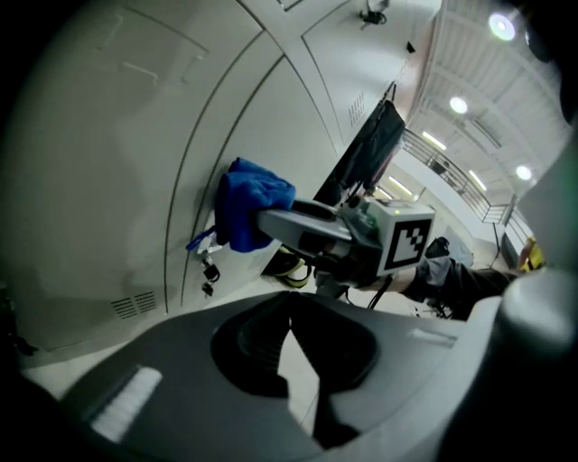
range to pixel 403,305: 41.4 inches.
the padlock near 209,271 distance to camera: 7.5 inches.
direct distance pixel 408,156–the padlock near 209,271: 198.3 inches.
